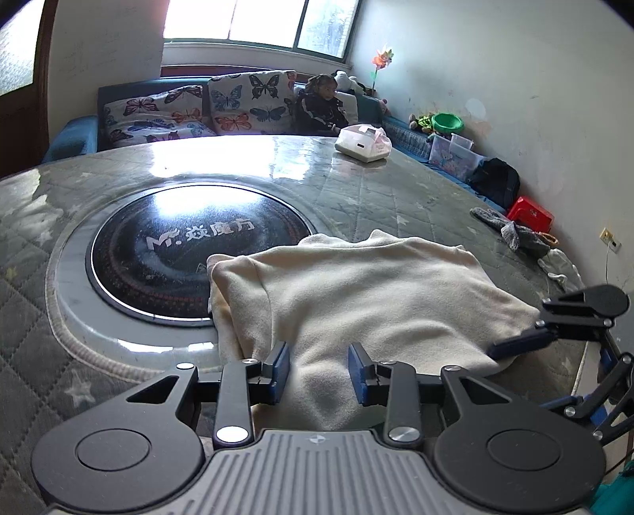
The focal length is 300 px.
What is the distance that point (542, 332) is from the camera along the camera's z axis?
172mm

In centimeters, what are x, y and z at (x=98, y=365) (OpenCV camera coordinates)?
(-13.9, 5.5, 14.1)

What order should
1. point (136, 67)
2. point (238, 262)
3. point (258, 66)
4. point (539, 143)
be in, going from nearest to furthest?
point (238, 262), point (136, 67), point (539, 143), point (258, 66)

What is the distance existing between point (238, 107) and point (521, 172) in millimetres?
2011

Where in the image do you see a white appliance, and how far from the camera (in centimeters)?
(363,145), 54.6 centimeters

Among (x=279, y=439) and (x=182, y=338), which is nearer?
(x=279, y=439)

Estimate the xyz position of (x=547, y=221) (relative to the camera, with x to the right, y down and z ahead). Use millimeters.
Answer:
(1476, -363, 1432)

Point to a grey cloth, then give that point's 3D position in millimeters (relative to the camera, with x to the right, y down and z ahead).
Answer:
[511,230], at (321, -79, 404)

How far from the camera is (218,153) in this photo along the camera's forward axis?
44.5 centimetres

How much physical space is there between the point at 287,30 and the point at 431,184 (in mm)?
2762

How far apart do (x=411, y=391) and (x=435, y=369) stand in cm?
9.7

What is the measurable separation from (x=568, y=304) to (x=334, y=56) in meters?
3.386

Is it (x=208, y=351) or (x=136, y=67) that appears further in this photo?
(x=136, y=67)

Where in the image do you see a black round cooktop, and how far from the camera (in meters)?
[190,250], 0.249 meters

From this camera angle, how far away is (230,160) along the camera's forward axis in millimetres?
429

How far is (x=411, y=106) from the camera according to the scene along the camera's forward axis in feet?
7.342

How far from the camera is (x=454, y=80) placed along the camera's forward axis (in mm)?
1822

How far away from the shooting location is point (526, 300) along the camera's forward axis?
30.1cm

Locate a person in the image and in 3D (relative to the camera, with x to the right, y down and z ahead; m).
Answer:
[321,103], at (0.026, -1.187, 1.743)

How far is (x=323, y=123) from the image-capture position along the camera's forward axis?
1.675 metres

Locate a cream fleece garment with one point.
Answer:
[377, 293]

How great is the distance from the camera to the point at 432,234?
0.373 m
